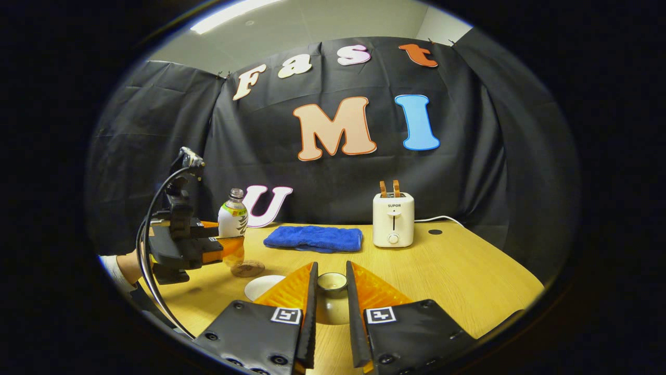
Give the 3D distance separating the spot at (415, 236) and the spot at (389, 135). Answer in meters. 0.491 m
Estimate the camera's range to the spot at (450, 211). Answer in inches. 23.6 in
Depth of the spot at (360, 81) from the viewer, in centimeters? 68.3 cm
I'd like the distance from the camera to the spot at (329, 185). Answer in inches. 31.3 in
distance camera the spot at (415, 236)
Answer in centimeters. 52.2 cm
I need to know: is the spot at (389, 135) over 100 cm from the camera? No
